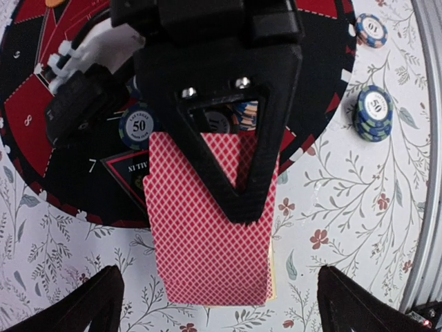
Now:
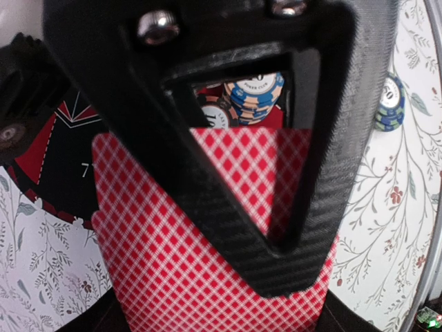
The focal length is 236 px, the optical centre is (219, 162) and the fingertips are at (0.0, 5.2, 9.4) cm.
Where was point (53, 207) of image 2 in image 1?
[57, 200]
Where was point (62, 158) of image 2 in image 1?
[70, 153]
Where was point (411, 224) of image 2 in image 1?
[398, 230]
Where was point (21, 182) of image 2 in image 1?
[26, 175]
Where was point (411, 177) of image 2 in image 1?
[397, 185]
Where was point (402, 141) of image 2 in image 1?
[390, 151]
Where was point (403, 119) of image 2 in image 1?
[391, 131]
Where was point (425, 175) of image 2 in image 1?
[411, 184]
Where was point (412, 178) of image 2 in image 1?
[399, 186]
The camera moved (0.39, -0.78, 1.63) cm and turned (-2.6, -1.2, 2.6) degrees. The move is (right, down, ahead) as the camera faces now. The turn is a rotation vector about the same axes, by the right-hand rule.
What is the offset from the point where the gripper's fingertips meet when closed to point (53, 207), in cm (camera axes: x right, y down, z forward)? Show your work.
In image 1: (57, 200)
Lens distortion: too large to triangulate
Depth by eye ~ 19.9 cm
Right of the camera ~ -17.1 cm
Down from the camera ~ 4.6 cm
From the fingertips = (right, down, depth) - fingertips = (-17.1, 4.6, 19.9) - (0.0, 5.2, 9.4) = (-17.1, -0.6, 10.5) cm
Between the fingers? no
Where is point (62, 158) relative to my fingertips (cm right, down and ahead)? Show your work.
In image 1: (70, 153)
Lens distortion: too large to triangulate
Depth by eye ~ 19.5 cm
Right of the camera ~ -15.2 cm
Down from the camera ~ -0.5 cm
From the fingertips = (right, down, depth) - fingertips = (-15.2, -0.5, 19.5) - (0.0, 5.2, 9.4) = (-15.2, -5.7, 10.1) cm
Between the fingers? no
